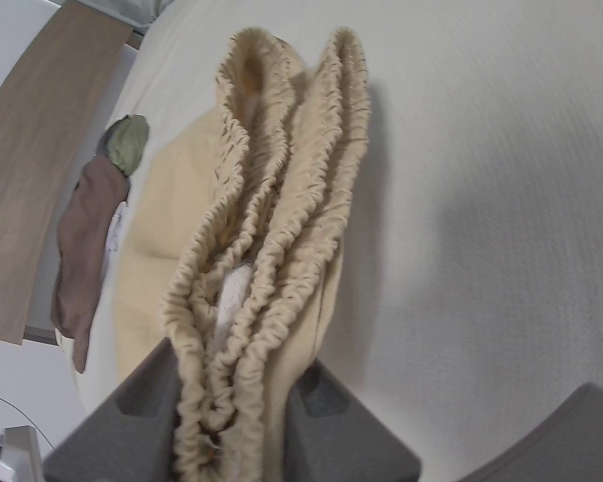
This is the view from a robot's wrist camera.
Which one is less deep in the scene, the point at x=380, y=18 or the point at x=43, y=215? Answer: The point at x=380, y=18.
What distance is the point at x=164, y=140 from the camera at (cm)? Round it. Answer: 30 cm.
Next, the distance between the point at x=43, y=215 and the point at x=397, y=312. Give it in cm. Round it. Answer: 101 cm.
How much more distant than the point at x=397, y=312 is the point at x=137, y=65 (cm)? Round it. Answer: 58 cm.
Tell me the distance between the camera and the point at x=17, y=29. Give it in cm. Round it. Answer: 41 cm.
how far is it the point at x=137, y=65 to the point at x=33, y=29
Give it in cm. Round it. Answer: 63 cm.
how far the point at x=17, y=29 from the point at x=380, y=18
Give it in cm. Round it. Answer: 147 cm.
